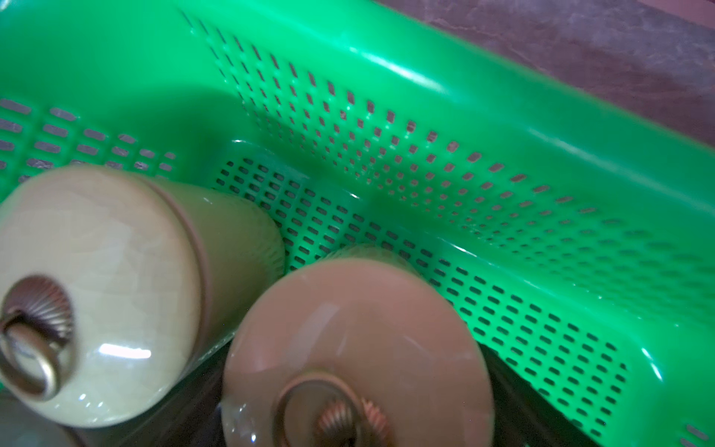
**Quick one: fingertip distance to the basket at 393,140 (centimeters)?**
8.0 cm

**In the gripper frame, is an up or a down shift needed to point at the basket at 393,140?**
up

